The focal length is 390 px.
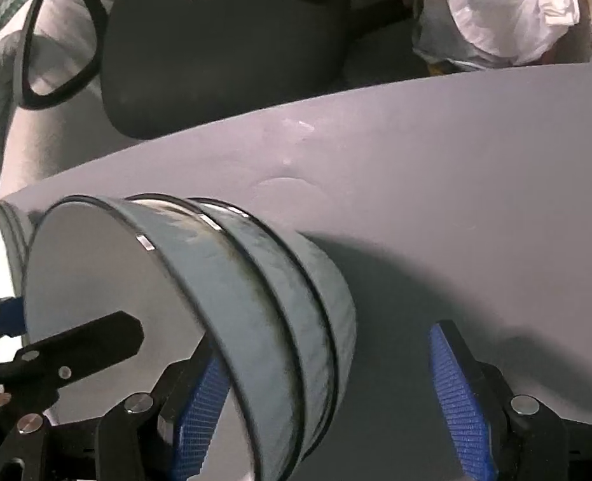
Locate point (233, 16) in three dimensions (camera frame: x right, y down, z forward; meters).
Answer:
(-0.092, -0.302, 0.468)

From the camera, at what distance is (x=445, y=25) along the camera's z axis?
516 mm

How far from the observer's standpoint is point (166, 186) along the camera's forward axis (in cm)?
22.8

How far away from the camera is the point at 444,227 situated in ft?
0.51

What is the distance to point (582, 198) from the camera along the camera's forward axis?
12.5 centimetres

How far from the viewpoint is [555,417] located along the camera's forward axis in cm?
6.6

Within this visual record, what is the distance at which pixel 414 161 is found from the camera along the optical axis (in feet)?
0.52

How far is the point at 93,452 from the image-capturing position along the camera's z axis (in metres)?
0.07

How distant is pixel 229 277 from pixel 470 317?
0.11 m

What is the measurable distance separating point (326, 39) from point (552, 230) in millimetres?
371

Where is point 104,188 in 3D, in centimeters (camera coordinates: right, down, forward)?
(-14.1, -3.7, 26.1)

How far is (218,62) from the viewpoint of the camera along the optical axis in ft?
1.58

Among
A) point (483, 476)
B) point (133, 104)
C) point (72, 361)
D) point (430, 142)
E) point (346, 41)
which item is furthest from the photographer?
point (133, 104)

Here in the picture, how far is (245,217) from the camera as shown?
122 mm

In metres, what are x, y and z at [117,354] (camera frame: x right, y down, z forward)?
(-0.070, 0.044, 0.138)

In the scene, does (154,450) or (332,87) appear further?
(332,87)

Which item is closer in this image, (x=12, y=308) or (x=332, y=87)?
(x=12, y=308)

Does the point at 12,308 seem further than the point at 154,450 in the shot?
Yes

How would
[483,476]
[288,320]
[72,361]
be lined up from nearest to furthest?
1. [483,476]
2. [288,320]
3. [72,361]

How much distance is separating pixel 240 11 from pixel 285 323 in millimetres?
497

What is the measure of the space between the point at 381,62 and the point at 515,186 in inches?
24.62

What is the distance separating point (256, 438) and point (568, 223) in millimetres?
137

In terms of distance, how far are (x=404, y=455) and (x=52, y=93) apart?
0.71m
